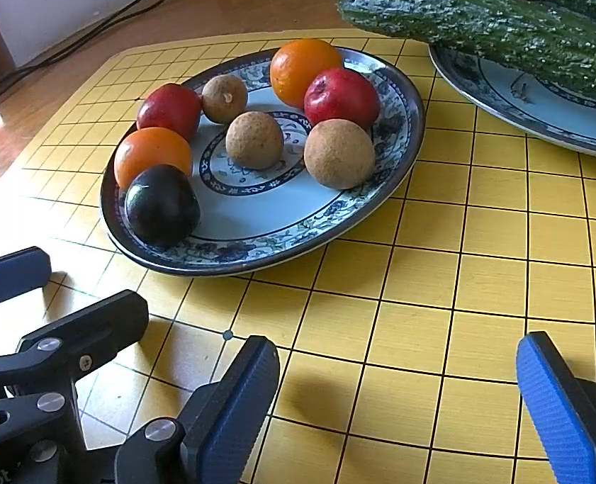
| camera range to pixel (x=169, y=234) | 15.7 cm |
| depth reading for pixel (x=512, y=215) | 14.6 cm |
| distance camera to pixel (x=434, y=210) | 15.6 cm |
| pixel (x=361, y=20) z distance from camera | 20.4 cm |
